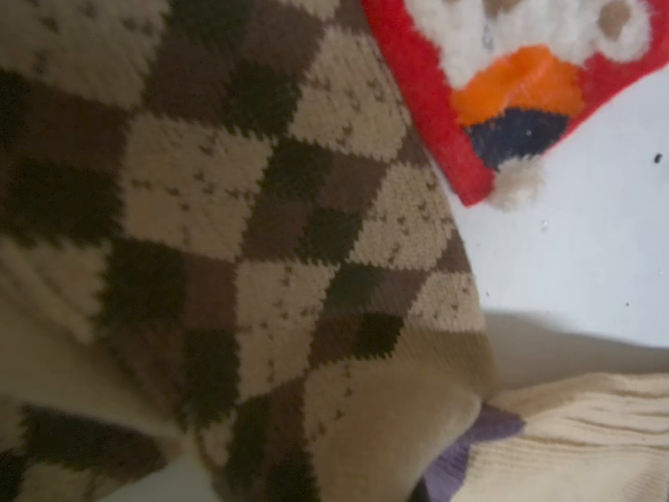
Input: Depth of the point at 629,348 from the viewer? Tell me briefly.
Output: It's about 11.9 centimetres away.
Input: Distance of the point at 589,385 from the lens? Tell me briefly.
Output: Somewhere near 11.4 centimetres.
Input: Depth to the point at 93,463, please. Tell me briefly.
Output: The camera is 8.0 centimetres from the point at 93,463.
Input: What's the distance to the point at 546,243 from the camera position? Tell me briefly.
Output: 9.7 centimetres or so.
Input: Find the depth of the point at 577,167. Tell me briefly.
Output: Around 9.4 centimetres.
